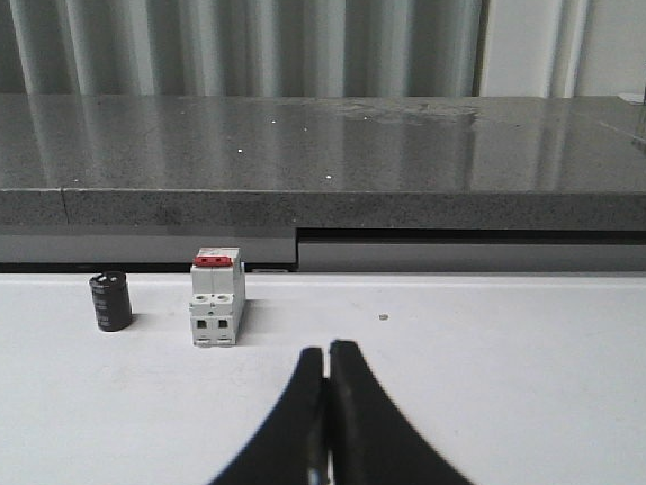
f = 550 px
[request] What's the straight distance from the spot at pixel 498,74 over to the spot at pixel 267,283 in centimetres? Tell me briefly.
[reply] Approximately 69.4 cm.
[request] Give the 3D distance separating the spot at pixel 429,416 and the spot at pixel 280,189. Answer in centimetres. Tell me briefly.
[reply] ~26.4 cm
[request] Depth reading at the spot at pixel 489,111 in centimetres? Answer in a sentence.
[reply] The depth is 91.8 cm.
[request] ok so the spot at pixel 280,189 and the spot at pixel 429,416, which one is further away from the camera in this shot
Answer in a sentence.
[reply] I'd go with the spot at pixel 280,189.
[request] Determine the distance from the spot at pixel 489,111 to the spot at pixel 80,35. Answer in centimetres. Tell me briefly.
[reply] Straight line: 75.7 cm.
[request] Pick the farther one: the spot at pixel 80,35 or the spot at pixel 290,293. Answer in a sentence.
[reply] The more distant is the spot at pixel 80,35.
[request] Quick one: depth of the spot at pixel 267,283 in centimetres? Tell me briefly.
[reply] Looks like 57.9 cm.
